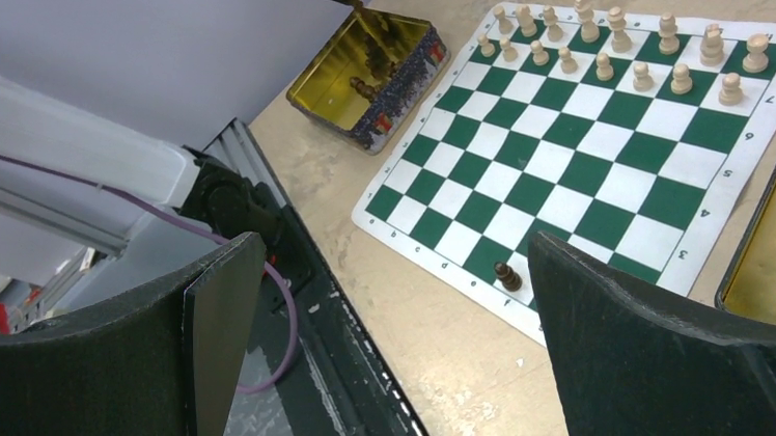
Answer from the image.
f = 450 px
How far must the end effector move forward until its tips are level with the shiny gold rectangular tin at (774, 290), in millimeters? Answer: Approximately 54 millimeters.
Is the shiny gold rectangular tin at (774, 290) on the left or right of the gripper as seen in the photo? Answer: Right.
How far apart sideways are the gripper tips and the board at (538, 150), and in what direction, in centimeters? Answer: Right 13.8 centimeters.
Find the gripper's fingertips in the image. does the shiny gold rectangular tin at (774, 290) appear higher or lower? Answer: Lower.
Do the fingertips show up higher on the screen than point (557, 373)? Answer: Yes.
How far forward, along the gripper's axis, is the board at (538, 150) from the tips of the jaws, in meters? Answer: Approximately 0.228 meters.
